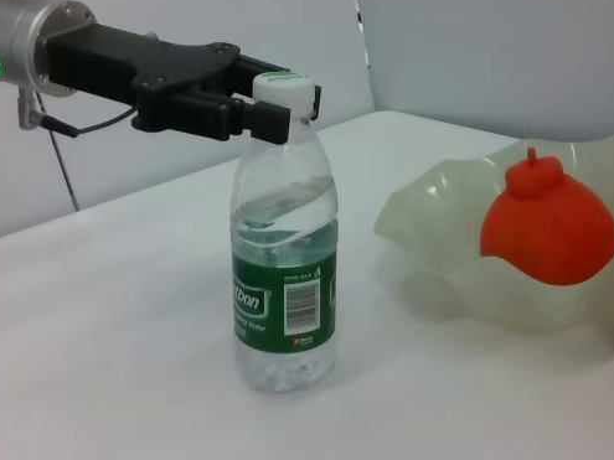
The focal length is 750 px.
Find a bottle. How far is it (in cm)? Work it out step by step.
Pixel: (284, 205)
Edges: (284, 72), (284, 392)
Size in the image = 392 − 72 = 320 px
True size ≈ 17.9 cm
Distance = focal length × true size ÷ size in the image = 750 × 17.9 ÷ 320 = 42.0 cm
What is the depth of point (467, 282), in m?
0.462
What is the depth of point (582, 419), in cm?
36.4
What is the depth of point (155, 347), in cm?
51.6
